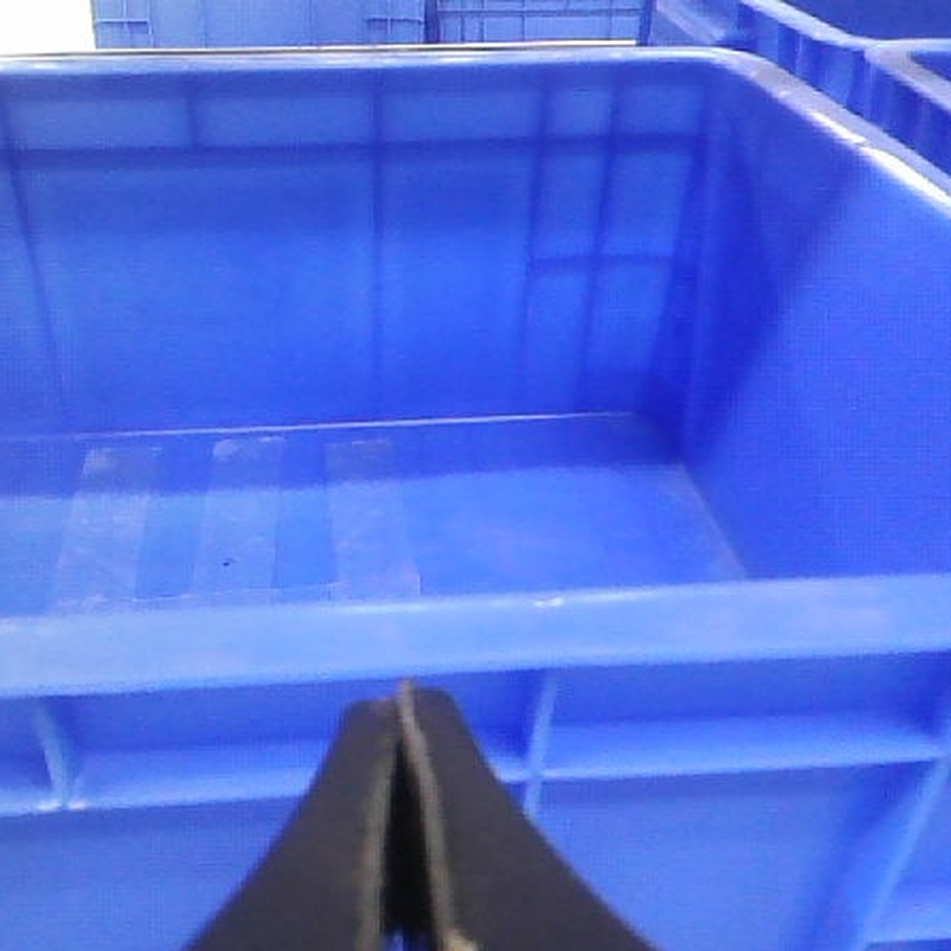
The range from the camera to the empty box @ column 239, row 642 is 13.8 centimeters.
The sideways correction needed to align the end effector with the empty box @ column 239, row 642 is 2.1 centimeters left.
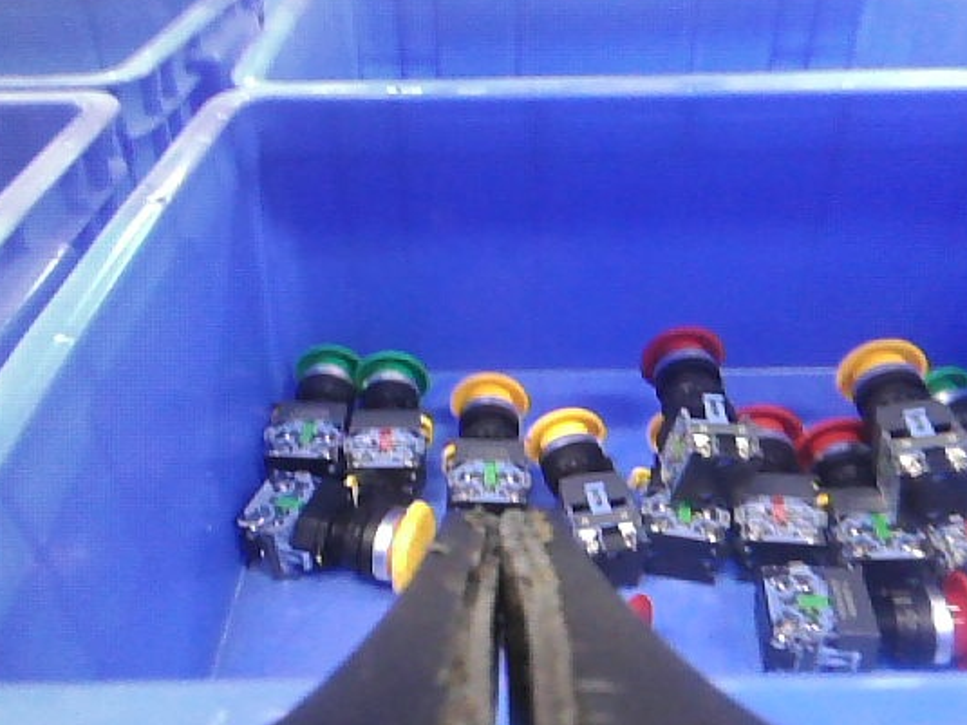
The range from the camera to the crate @ column 461, row 244 is 43.7 centimeters.
The sideways correction needed to align the end effector with the crate @ column 461, row 244 is 1.2 centimeters left.
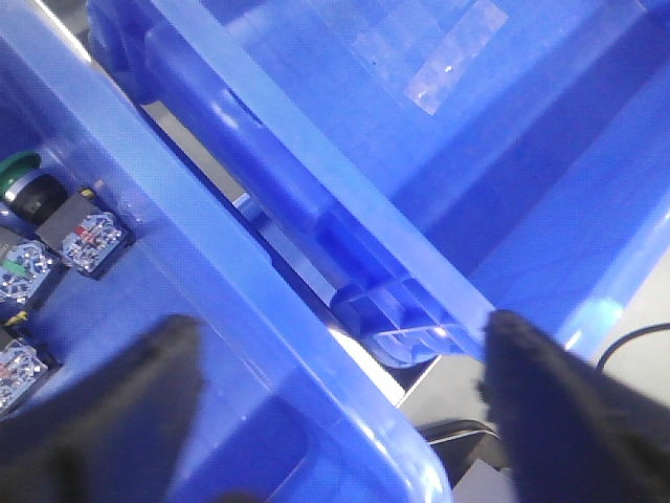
The range from the camera to the green button @ column 21, row 173 is 30.7 centimeters.
The sideways correction needed to align the end effector with the green button @ column 21, row 173 is 18.2 centimeters left.
